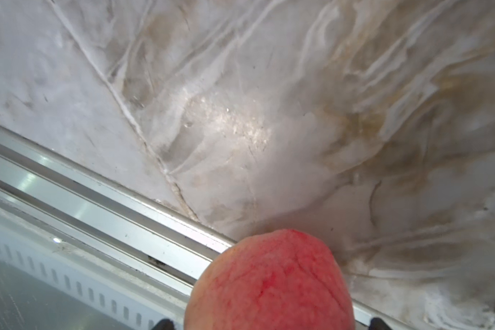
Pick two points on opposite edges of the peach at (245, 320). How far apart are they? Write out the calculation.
Actual size ~ 6.2 cm
Edge pixels: (184, 320), (354, 320)
Size in the image = 354 - 184 = 170 px
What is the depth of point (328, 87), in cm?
8.9
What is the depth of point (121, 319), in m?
0.20
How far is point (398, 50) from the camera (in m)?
0.08
